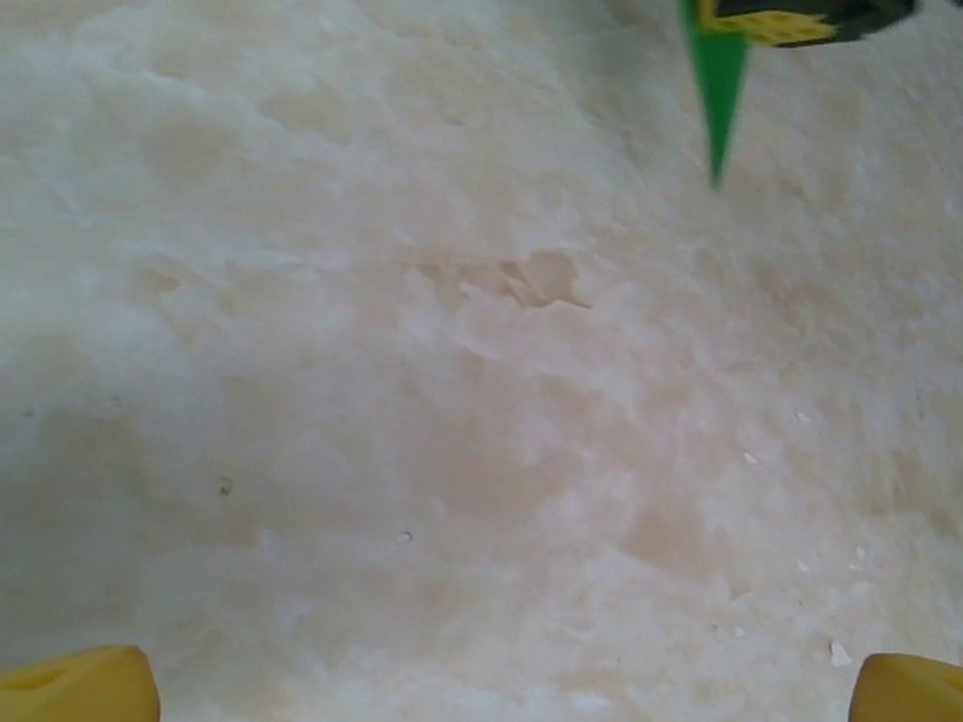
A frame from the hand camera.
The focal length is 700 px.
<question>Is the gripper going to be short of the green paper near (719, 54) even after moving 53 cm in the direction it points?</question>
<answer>no</answer>
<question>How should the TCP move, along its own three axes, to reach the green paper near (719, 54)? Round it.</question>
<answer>9 cm right, then 9 cm up, then 26 cm forward</answer>
